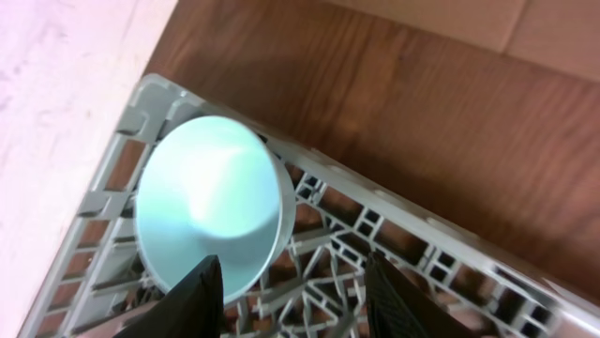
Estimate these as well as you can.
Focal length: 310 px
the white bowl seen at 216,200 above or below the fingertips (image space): Above
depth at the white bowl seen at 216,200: 24.5cm
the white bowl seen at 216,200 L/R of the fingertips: Left
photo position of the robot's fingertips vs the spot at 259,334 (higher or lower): Higher
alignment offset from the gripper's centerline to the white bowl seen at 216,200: Left: 6.6cm / down: 5.5cm
